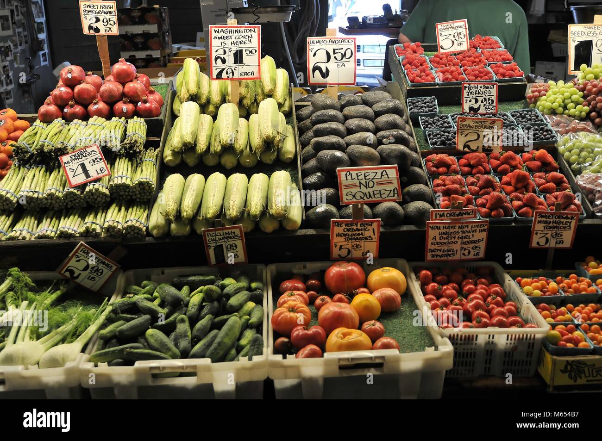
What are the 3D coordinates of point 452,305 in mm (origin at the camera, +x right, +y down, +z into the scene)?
(688, 384, 2314)

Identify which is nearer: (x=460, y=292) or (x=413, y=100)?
(x=460, y=292)

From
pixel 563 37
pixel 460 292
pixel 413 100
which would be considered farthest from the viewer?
pixel 563 37

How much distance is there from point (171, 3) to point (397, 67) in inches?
190

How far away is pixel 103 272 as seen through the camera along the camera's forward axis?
2494mm

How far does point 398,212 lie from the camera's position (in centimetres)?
259

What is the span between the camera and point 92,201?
267cm

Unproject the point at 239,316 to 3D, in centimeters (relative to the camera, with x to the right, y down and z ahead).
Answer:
(-27, 41, 219)

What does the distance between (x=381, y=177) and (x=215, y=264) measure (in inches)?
36.4

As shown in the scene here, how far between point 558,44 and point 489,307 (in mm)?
5349

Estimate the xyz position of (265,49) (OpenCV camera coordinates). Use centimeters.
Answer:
(-53, -255, 759)

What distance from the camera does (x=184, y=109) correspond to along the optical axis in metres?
3.06

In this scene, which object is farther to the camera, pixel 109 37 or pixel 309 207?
pixel 109 37

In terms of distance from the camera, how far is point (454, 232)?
99.4 inches

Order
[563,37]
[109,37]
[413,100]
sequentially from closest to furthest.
[413,100]
[563,37]
[109,37]

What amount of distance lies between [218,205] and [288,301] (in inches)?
25.6

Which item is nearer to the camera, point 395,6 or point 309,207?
point 309,207

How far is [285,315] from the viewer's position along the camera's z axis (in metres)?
2.14

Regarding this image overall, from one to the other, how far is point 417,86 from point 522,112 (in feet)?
2.52

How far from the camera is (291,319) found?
7.00 feet

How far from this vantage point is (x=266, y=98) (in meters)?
3.33

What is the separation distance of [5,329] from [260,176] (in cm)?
138

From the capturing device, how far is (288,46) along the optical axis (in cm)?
788
